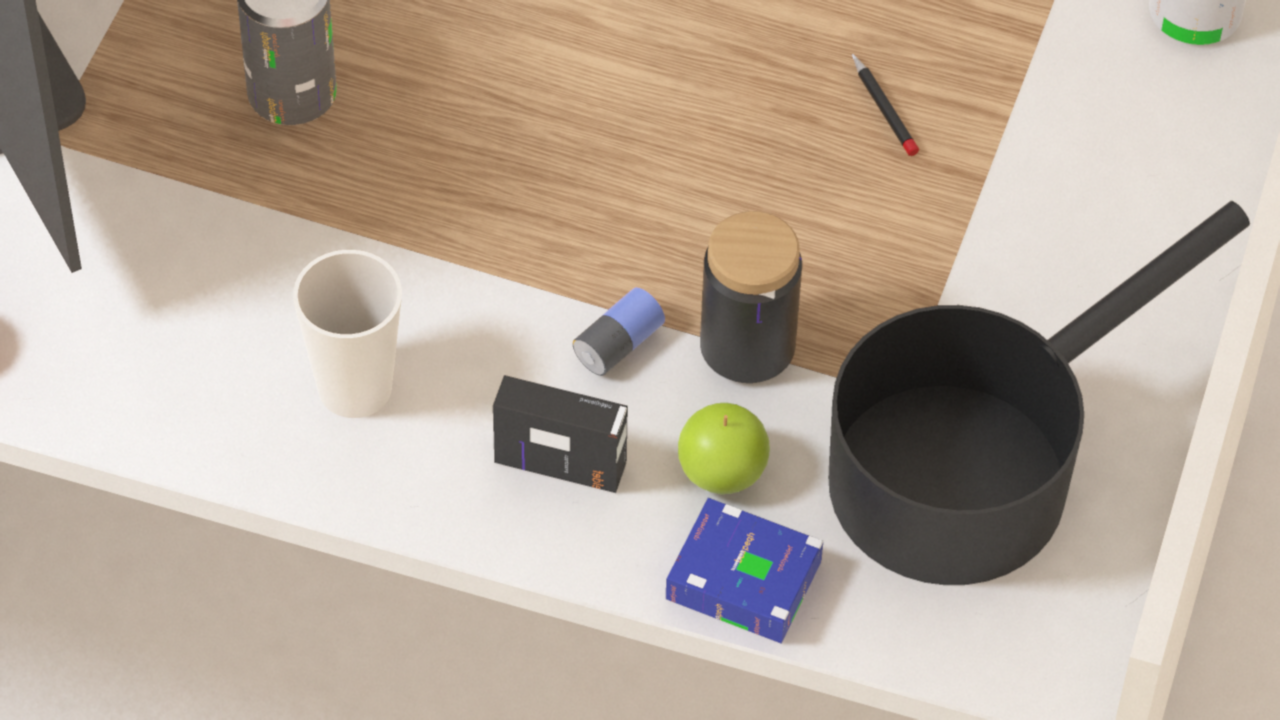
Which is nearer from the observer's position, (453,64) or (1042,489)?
(1042,489)

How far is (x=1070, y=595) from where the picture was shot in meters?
2.687

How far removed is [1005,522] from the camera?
263.0 cm

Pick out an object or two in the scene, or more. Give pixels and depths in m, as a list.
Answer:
- box (560, 433): 2.686 m
- pot (975, 425): 2.760 m

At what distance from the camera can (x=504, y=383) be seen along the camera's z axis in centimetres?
269.1

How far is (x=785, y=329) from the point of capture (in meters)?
2.737

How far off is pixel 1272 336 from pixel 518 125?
3.511 feet

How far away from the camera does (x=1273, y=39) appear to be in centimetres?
296.7

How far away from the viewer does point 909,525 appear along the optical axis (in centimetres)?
263.7

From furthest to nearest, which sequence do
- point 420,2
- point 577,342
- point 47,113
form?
point 420,2 > point 577,342 > point 47,113

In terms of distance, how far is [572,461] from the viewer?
2.710m

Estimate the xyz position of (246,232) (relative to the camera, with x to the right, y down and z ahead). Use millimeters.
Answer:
(-284, -92, 2850)

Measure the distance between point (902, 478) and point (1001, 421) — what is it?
8.6 cm

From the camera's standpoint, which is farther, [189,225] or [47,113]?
[189,225]

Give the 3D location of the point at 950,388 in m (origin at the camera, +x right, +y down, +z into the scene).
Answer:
(0.218, 0.020, 2.778)

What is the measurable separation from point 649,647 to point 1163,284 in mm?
934

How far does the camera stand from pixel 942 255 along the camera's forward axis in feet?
9.342

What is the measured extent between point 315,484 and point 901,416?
16.19 inches
